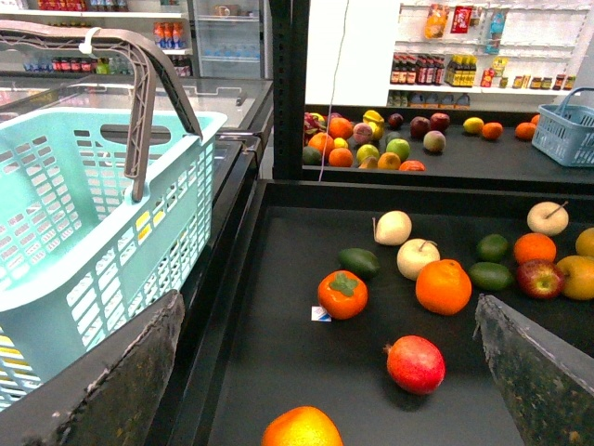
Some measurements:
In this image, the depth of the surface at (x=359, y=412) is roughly 52 cm.
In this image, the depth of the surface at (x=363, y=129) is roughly 142 cm.
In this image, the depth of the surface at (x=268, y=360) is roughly 59 cm.
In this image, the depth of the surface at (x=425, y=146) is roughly 143 cm.
